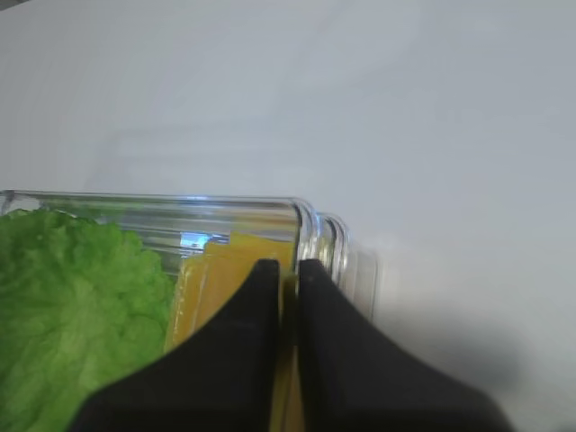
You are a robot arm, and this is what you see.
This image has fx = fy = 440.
Quick one: depth of the surface at [418, 86] (millimetres)?
201 millimetres
Roughly how far is the surface at [542, 73] from the surface at [111, 212] in the actual scene (millimetres)?
207 millimetres
i need the depth for the surface at [11, 30]
Measure in millimetres.
463 millimetres
If I'm looking through this camera, how far away is the surface at [111, 212] (millimetres)?
228 millimetres
I'm trying to figure out how much farther back the surface at [210, 130] is than the surface at [373, 223]. Any idea (millimetres)?
71 millimetres
